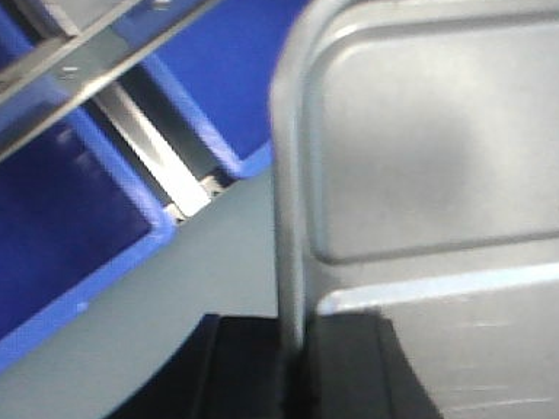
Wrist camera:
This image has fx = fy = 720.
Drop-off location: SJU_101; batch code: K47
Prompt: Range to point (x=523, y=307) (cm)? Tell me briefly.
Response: 15.7 cm or so.

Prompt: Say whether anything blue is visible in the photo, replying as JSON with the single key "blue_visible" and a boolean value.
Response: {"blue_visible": true}

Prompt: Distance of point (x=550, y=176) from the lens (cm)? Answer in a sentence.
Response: The camera is 14.9 cm from point (x=550, y=176).

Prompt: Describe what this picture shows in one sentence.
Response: A blurry close-up shows a pale grey tray-like object with a raised rim on the right, blue bins beside metal rails at the upper left, and a dark gripper at the bottom edge.

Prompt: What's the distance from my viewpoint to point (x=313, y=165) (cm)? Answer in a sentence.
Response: I'd say 13.5 cm.

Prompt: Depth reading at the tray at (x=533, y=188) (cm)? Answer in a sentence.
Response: The depth is 14.9 cm.

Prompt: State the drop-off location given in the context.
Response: SJU_101

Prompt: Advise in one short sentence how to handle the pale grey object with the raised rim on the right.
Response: Grip it firmly by its raised rim and keep it level while moving it.

